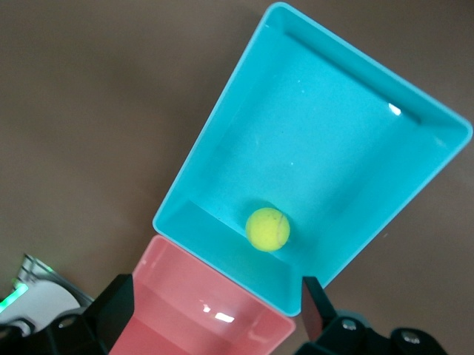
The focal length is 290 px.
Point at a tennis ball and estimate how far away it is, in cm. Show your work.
Position in the image: (267, 228)
Endpoints: (246, 229), (289, 229)
Size in the image = 289 − 246 = 43 px
Real size ≈ 6.5 cm
Depth = focal length × real size ÷ size in the image = 290 × 6.5 ÷ 43 = 43.8 cm
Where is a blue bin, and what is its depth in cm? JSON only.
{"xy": [315, 134], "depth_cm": 41.4}
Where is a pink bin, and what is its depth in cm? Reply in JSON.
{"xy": [193, 312], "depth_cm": 56.9}
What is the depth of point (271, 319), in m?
0.482
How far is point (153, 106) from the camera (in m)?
0.450
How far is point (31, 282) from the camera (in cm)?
59.9
